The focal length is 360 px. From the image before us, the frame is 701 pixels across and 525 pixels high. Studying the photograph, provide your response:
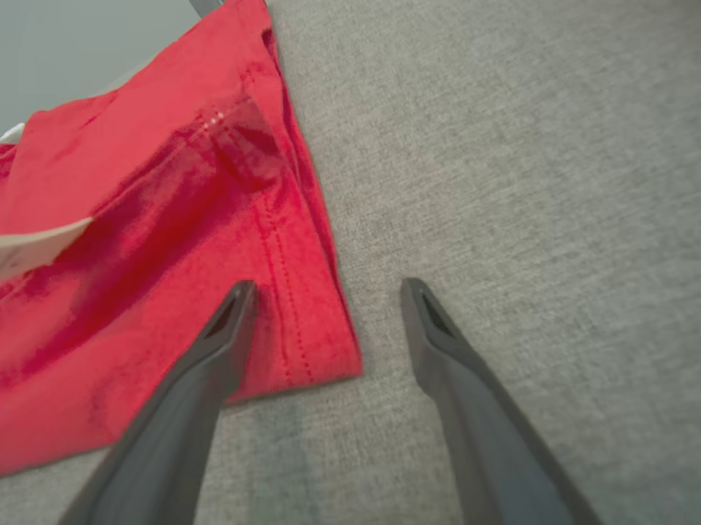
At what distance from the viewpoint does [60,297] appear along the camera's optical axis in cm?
12.0

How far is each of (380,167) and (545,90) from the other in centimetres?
5.4

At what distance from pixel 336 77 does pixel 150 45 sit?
578 mm

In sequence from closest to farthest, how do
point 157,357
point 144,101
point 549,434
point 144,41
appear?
point 549,434 < point 157,357 < point 144,101 < point 144,41

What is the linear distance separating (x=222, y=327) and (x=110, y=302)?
0.066 meters

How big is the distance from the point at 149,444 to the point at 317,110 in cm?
12.9

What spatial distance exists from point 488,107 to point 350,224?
5.7 cm

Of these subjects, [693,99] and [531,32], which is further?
[531,32]

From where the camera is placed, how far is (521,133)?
110mm

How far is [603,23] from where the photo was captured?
0.119 meters

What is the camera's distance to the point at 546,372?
8.3 cm

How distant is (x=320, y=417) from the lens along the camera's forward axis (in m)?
0.093

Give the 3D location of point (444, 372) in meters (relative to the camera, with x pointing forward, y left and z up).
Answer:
(0.078, -0.019, -0.023)

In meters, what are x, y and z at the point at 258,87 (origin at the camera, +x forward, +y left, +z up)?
(0.155, 0.041, 0.078)

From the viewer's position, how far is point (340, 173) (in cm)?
12.5

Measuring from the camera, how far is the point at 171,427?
62mm

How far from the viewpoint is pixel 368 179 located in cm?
12.0

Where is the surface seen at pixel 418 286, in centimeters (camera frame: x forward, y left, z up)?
(9.5, -1.7, -0.6)

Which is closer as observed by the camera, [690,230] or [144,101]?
[690,230]

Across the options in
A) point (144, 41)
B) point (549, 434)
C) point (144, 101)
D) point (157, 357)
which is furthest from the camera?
point (144, 41)

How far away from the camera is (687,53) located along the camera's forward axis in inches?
4.11

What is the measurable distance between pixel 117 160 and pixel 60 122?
93 millimetres
